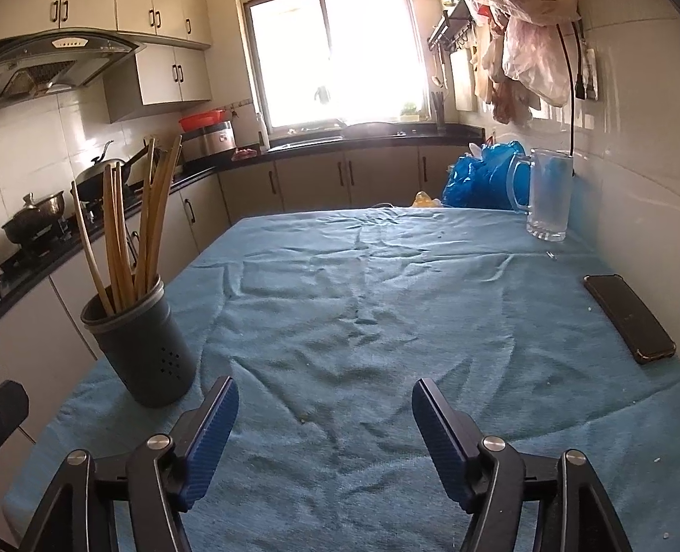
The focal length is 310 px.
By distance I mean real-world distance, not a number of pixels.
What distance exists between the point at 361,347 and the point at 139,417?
0.220 m

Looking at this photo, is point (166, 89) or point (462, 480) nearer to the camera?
point (462, 480)

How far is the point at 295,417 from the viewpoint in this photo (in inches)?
8.37

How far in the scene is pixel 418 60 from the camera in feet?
5.166

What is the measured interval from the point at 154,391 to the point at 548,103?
88.5 cm

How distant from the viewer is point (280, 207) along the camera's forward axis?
1.644m

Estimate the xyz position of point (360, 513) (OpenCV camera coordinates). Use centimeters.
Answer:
(1.4, 14.1, 14.1)

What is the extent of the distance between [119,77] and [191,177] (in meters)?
0.847

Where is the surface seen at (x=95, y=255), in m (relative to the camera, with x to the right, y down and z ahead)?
(-0.834, -0.091, 0.797)

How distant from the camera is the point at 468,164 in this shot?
0.764m

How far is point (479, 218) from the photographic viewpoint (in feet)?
1.741

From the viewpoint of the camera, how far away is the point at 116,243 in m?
0.224

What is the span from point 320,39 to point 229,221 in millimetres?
1426

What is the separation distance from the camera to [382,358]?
0.261 meters

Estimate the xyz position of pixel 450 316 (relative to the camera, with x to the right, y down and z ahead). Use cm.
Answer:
(11.5, 4.0, 30.1)

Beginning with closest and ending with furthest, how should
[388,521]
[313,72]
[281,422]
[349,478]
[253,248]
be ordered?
[388,521], [349,478], [281,422], [253,248], [313,72]

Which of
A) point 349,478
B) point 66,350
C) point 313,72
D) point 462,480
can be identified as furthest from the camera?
point 313,72

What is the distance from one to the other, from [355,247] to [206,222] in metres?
1.284

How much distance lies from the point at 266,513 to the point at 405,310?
0.776 feet

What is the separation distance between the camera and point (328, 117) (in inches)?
76.06

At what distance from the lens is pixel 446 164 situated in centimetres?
137.2

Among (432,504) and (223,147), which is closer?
(432,504)

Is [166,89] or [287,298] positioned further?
[166,89]
